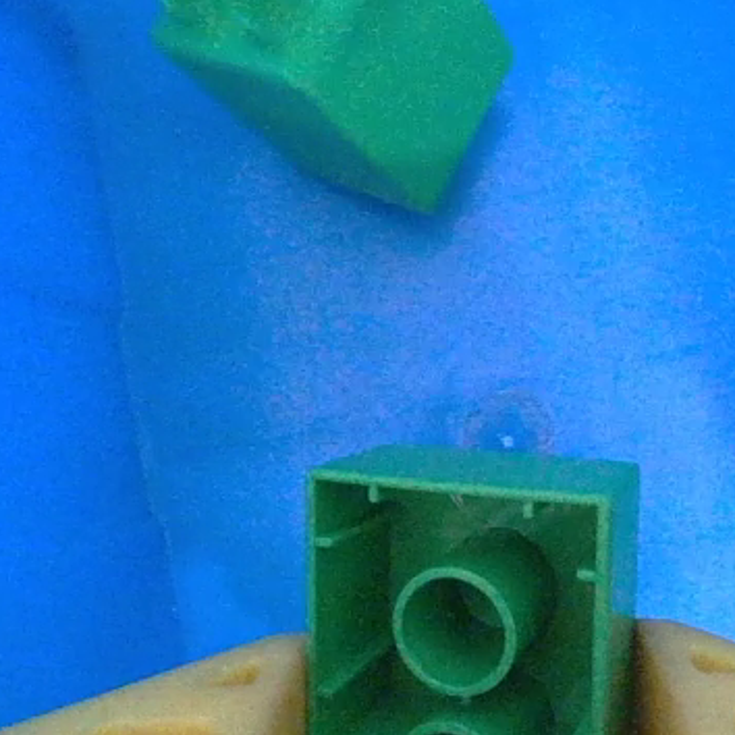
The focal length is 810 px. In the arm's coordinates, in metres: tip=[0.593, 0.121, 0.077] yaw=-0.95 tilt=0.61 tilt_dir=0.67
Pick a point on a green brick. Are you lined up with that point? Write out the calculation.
Green brick: at (327, 13)
Going straight down, the gripper lands at: (475, 669)
Gap right in the picture ≈ -0.016 m
Gap up in the picture ≈ 0.079 m
Picture right, in the arm's axes = (cos(yaw), sin(yaw)) = (cos(-0.95), sin(-0.95)) = (0.582, -0.813)
Picture up, in the arm's axes = (-sin(yaw), cos(yaw)) = (0.813, 0.582)
Move = gap right × picture right + gap up × picture up = -0.016 × (0.582, -0.813) + 0.079 × (0.813, 0.582) = (0.055, 0.059) m
Goal = tip + move = (0.593, 0.121) + (0.055, 0.059) = (0.648, 0.180) m
Distance to move = √(0.055² + 0.059²) = 0.081 m
Lined up (within 0.02 m)? 0.081 ≥ 0.02, so no
